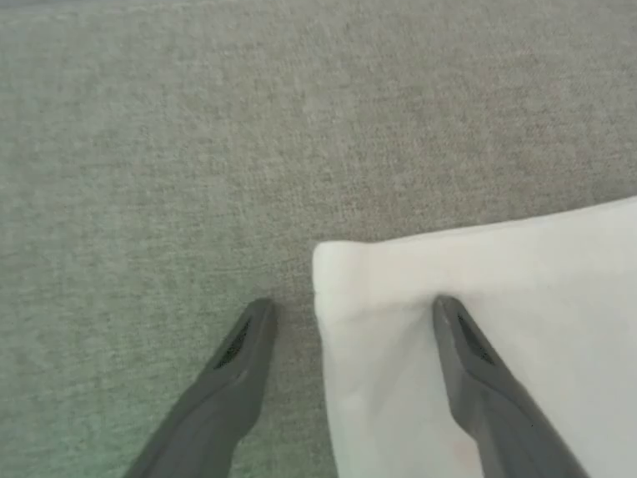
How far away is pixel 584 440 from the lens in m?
0.093

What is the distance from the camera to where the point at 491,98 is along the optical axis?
120 mm

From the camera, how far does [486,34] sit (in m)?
0.125

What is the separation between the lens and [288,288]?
0.107m

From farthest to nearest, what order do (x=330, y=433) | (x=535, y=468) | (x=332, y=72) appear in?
1. (x=332, y=72)
2. (x=330, y=433)
3. (x=535, y=468)

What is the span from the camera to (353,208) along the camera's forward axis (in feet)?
0.367

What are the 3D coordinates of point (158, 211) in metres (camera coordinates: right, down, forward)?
(-0.041, -0.007, 0.112)

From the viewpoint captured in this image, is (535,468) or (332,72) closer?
(535,468)

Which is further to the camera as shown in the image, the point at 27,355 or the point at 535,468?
the point at 27,355

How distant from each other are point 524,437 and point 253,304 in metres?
0.066

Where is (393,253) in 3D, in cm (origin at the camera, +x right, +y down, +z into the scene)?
(1.9, 0.4, 10.5)

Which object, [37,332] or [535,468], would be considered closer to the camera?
[535,468]

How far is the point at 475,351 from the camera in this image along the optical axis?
8.4cm

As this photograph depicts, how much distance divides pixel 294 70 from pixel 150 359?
8.7 centimetres

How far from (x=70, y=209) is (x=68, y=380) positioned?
42 millimetres

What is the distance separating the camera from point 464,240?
0.349 feet

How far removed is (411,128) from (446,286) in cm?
4.7

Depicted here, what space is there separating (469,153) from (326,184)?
1.69 inches

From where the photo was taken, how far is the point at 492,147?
11.6cm

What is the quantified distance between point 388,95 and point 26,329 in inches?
4.41

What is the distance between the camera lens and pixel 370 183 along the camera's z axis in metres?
0.114

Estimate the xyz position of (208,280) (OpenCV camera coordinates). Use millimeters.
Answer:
(-28, 11, 108)

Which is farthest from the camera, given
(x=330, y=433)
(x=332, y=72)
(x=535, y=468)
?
(x=332, y=72)
